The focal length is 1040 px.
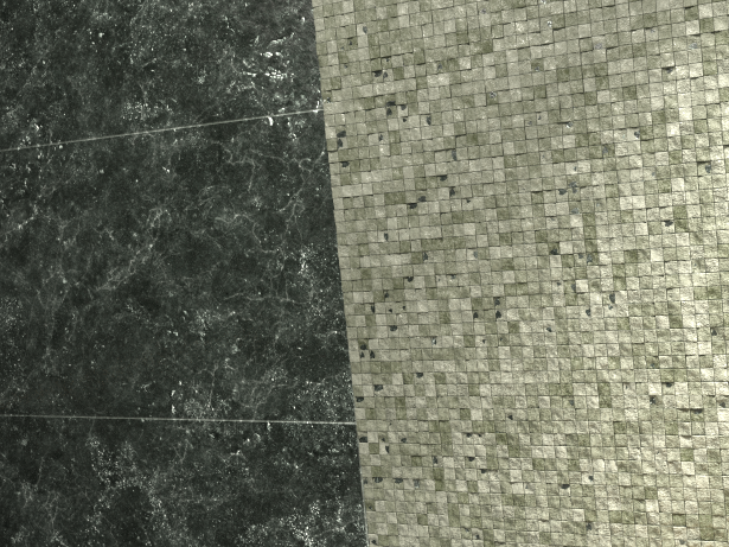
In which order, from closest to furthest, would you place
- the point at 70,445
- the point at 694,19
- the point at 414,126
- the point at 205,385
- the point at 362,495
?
the point at 694,19 → the point at 414,126 → the point at 362,495 → the point at 205,385 → the point at 70,445

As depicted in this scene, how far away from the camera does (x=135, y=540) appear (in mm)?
2135

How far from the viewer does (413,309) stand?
175cm

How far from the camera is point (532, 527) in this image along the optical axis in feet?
5.51

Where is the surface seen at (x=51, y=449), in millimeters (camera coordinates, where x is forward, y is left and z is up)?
(2228, 640, -362)

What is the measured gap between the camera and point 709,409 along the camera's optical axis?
1506mm

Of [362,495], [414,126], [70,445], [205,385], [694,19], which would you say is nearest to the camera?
[694,19]

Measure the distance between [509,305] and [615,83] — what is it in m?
0.39

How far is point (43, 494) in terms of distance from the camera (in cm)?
225

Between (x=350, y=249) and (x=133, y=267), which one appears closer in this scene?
(x=350, y=249)

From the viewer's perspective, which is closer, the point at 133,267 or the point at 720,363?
the point at 720,363

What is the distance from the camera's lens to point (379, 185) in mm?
1758

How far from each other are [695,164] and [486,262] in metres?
0.37

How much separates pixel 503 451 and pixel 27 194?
3.69 feet

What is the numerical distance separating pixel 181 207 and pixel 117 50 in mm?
325

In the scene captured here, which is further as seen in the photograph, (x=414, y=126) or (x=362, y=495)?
(x=362, y=495)

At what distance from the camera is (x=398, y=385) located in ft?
5.84

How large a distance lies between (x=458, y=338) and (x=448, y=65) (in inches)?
17.6

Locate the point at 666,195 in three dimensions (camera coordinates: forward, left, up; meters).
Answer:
(1.50, -0.45, 0.12)

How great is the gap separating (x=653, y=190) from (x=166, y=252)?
3.11ft

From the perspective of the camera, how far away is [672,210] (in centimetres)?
150

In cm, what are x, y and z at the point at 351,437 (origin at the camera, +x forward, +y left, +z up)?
(184, 2, -29)

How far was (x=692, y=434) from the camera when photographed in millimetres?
1524
